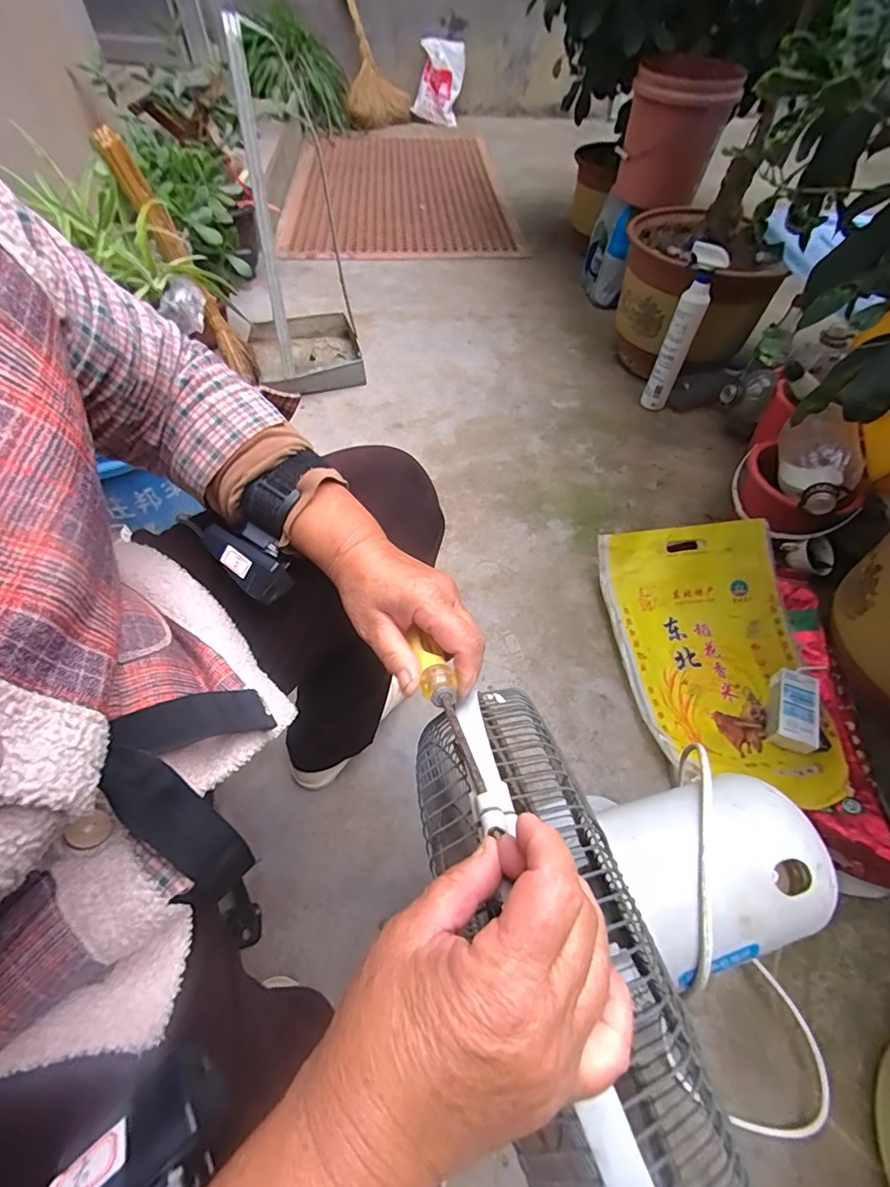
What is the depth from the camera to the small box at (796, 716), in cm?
73.2
